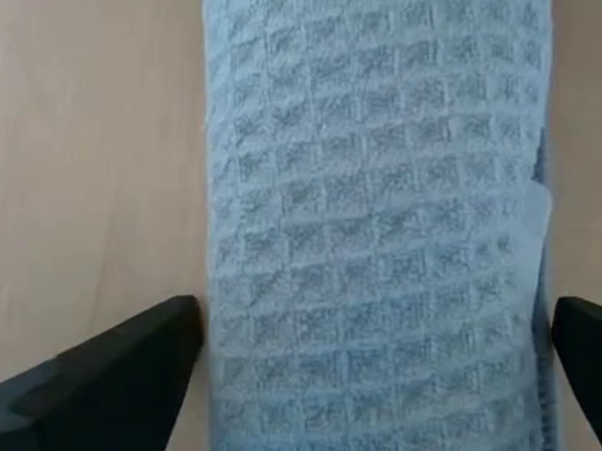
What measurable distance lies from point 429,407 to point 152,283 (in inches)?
2.59

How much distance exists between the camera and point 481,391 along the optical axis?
0.292ft

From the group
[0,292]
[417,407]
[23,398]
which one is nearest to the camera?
[23,398]

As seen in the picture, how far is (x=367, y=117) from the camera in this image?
0.300 ft

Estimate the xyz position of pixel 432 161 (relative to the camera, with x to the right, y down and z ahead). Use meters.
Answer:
(0.025, -0.012, 0.091)

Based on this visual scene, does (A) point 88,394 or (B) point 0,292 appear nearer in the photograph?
(A) point 88,394

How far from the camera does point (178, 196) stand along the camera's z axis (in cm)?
11.6

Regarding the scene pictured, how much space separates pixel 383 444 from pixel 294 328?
0.087ft

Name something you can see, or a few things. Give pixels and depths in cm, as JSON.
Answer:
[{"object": "grey-beige towel", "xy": [373, 243], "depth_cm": 9.0}]

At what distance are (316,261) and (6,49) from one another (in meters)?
0.09

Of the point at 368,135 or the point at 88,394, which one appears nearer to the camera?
the point at 88,394

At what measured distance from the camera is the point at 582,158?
4.85 inches

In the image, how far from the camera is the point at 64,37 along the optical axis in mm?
120

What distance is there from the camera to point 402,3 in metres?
0.09

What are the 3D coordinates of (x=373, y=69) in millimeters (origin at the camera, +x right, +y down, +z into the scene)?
(14, -29, 92)

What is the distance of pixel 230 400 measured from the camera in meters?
0.09

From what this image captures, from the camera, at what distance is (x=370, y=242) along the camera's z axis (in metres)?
0.09

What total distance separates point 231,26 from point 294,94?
0.79 inches
